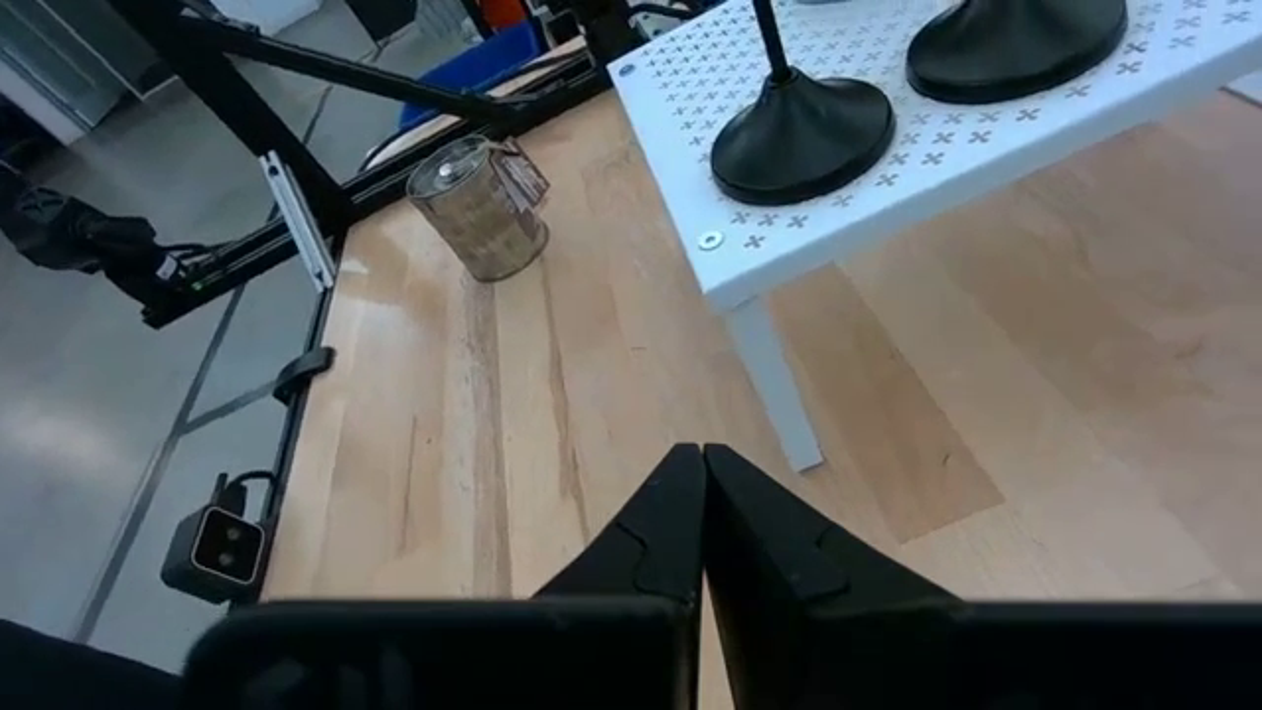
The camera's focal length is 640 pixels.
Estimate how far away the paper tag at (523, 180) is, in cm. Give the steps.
True size ≈ 5.3 cm
Edges: (501, 142), (537, 203)
Size in the image = √((537 − 501)² + (203 − 142)²) = 71 px
Depth = focal length × true size / size in the image = 640 × 5.3 / 71 = 47.8 cm
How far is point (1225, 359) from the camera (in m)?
0.27
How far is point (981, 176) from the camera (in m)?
0.20
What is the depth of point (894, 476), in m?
0.29
